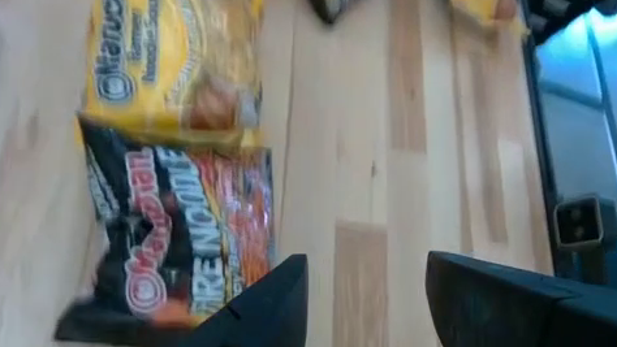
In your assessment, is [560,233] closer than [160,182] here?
No

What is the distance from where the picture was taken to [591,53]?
2.022 metres

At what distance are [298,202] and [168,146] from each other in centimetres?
10.7

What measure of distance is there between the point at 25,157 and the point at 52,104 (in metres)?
0.040

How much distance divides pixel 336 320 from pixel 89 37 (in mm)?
261

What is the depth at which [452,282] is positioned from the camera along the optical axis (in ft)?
0.283

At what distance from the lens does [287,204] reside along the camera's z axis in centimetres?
31.4

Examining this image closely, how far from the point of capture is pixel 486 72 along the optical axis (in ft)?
1.474

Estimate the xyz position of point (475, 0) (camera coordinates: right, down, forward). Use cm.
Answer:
(16.7, -17.2, 42.3)

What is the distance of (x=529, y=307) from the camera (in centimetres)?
6.3

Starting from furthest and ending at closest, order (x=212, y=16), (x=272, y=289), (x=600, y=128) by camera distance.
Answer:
1. (x=600, y=128)
2. (x=212, y=16)
3. (x=272, y=289)

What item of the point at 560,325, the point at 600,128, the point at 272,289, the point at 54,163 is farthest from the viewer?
the point at 600,128

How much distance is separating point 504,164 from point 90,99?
1.188 ft

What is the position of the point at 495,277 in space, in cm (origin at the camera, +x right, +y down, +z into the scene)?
(3.4, 1.9, 7.4)

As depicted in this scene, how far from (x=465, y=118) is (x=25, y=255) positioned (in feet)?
1.224

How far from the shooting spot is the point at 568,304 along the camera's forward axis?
0.182 feet

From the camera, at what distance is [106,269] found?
0.728 feet

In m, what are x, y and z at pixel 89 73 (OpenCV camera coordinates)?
(-0.136, -0.062, 0.272)

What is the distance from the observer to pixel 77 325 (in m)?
0.212

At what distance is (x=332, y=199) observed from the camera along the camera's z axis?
12.96 inches

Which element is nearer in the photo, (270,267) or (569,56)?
(270,267)

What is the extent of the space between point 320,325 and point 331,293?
24 mm

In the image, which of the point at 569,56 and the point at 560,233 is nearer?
the point at 560,233
